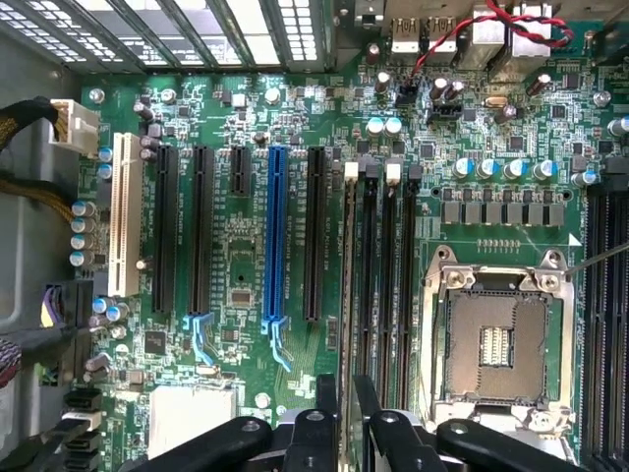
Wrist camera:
Can you estimate how far point x=130, y=334 is from the ram located at x=348, y=285 in cm?
=> 12.5 centimetres.
distance camera the ram located at x=348, y=285
Measure in cm.
=> 20.4 centimetres.
Give the 3D distance separating the CPU socket located at x=491, y=340 and point x=245, y=409. Measure in cm.
=> 13.7 centimetres.
is the camera less than 40 centimetres away from the CPU socket located at x=491, y=340
True or false?
=> True.
i need the depth for point x=213, y=252
Measure in cm.
=> 21.3 centimetres.
What is the distance between the camera and point x=532, y=159 in cm?
=> 20.1 centimetres.
How far off is point x=172, y=102 from whoever took this picture in cm?
=> 21.5 centimetres.
